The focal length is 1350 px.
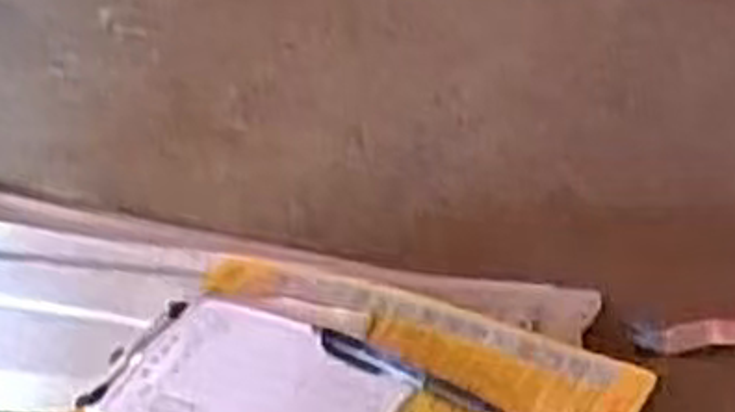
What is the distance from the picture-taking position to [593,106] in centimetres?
106.1

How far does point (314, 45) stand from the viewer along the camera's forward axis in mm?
1123

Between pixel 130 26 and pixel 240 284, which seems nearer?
pixel 240 284

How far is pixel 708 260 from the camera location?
100.6 centimetres

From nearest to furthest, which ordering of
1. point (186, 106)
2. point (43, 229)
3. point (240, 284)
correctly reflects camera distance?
point (240, 284) < point (43, 229) < point (186, 106)

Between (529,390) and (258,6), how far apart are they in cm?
52.7

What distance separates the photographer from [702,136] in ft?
3.445

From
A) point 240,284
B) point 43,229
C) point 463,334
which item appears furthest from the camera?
point 43,229

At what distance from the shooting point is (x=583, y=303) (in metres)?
0.902

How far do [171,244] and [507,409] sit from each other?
1.029ft

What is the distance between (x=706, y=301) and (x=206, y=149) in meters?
0.397

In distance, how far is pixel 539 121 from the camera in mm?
1051

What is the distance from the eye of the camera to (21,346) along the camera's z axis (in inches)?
35.73

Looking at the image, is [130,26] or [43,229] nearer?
[43,229]

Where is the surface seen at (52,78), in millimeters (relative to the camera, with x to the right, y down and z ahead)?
(-252, -102, 1089)

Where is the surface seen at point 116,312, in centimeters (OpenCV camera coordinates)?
(-16.8, 7.1, 91.7)

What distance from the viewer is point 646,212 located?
1.016 m

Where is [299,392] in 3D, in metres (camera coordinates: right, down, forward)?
(-0.038, 0.105, 0.772)

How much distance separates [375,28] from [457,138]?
15.0 cm

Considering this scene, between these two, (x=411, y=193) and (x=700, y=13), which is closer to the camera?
(x=411, y=193)

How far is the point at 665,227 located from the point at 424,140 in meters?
0.197

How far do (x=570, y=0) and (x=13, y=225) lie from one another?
496 millimetres

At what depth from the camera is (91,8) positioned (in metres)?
1.148
